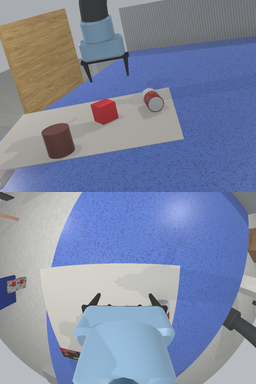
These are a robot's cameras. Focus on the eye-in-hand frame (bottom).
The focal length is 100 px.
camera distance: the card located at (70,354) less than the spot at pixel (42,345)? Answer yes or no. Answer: yes
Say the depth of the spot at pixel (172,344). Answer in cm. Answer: about 27.3 centimetres
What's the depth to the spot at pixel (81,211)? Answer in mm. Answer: about 180 millimetres
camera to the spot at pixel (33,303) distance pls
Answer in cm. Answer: about 113.2 centimetres
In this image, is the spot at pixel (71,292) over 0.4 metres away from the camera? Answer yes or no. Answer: no
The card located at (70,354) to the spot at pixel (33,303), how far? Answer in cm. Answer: about 151.1 centimetres
